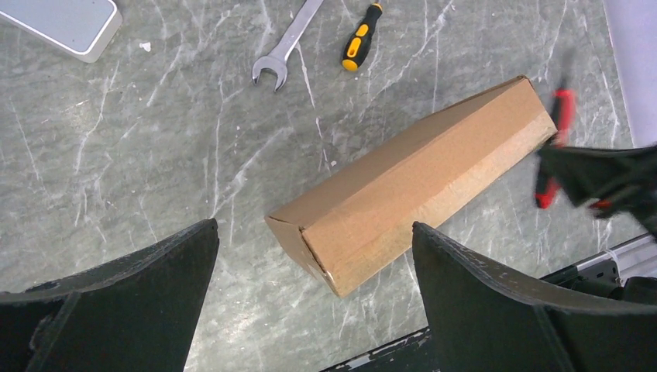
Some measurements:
1. Give the depth of the red-and-black utility knife relative to the camera. [cm]
38.8
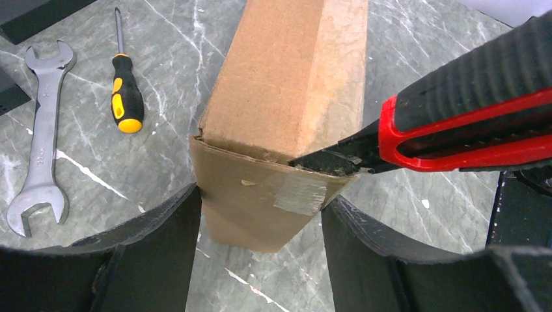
2. Give the depth of the screwdriver at 127,102 relative to the camera. [cm]
27.7
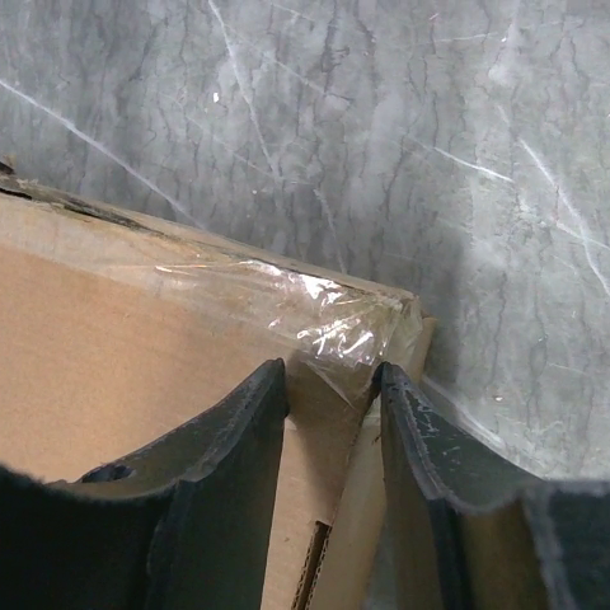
3. Give the depth of the box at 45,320 relative to the camera. [cm]
18.3
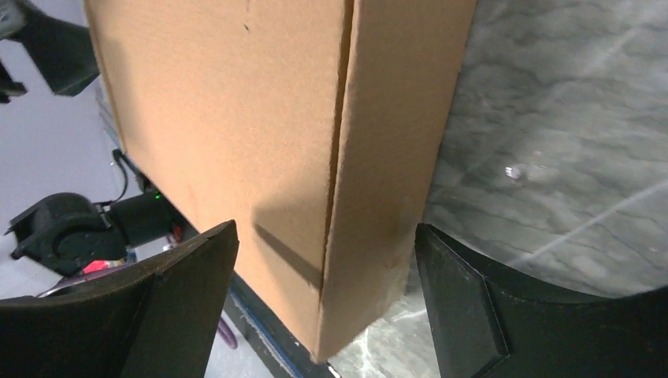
4. Give the depth of the box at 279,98 relative to the camera. [cm]
11.2
